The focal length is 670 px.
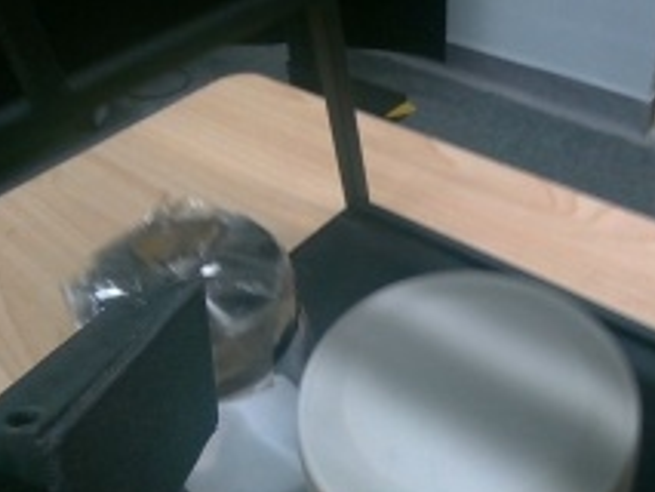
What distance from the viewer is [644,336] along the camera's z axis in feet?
0.93

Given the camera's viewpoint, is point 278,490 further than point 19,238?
No

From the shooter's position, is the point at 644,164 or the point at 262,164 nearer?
the point at 262,164

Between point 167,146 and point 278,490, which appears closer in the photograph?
point 278,490

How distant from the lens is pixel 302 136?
1.609 ft

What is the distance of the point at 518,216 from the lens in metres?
0.38

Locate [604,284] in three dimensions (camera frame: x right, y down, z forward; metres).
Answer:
(0.142, 0.020, 0.325)

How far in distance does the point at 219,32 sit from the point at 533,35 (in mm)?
1418

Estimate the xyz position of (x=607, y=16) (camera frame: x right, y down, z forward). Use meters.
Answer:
(0.598, -0.492, 1.366)

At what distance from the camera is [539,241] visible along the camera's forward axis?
0.36 meters

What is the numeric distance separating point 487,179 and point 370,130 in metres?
0.10

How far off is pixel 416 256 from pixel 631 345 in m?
0.12

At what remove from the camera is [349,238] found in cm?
37.9

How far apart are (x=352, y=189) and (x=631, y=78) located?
126.4 cm

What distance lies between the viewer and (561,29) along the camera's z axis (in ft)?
4.79

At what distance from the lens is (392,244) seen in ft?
1.21

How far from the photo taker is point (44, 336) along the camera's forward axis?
0.38m
